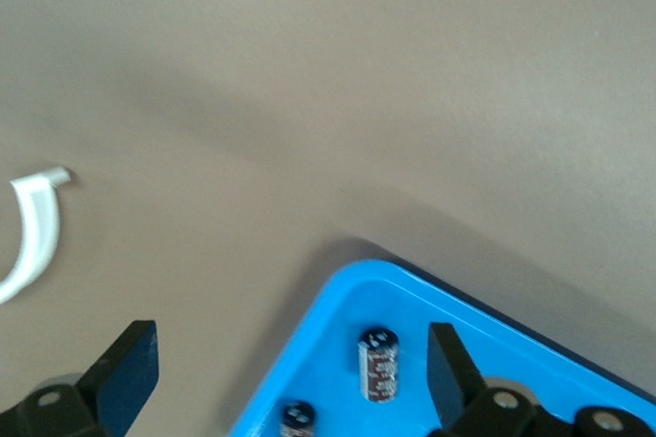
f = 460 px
longest side of the electrolytic capacitor located at x=379, y=342 ... 5.3 cm.
the electrolytic capacitor located at x=379, y=342 z distance from camera ... 33.7 cm.
grip width for the electrolytic capacitor located at x=379, y=342 ... 2.8 cm.
